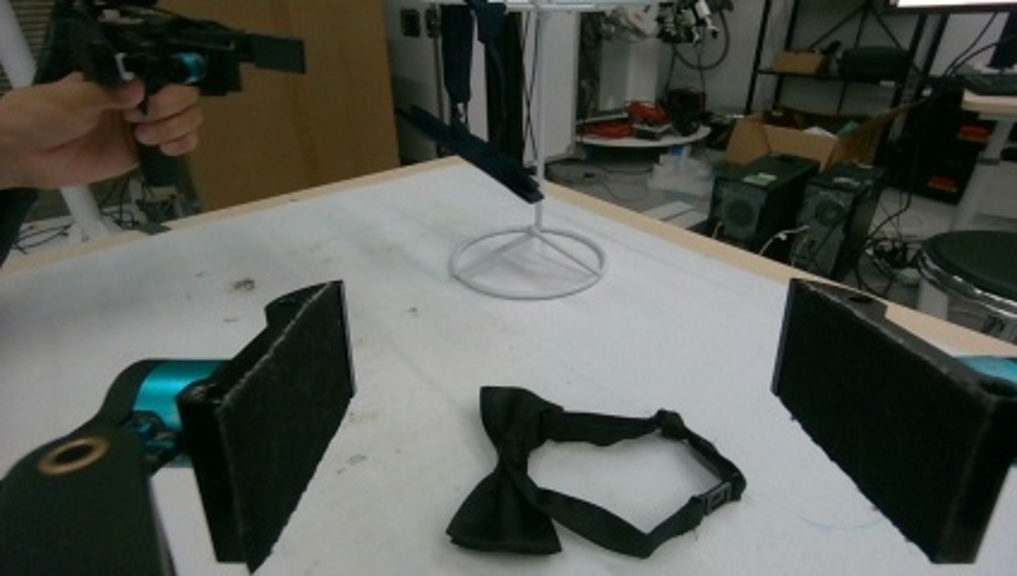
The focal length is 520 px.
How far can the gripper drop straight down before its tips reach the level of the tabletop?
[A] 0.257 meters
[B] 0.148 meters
B

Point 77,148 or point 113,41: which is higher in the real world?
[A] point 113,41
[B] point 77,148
A

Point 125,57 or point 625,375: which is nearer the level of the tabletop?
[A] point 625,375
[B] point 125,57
A

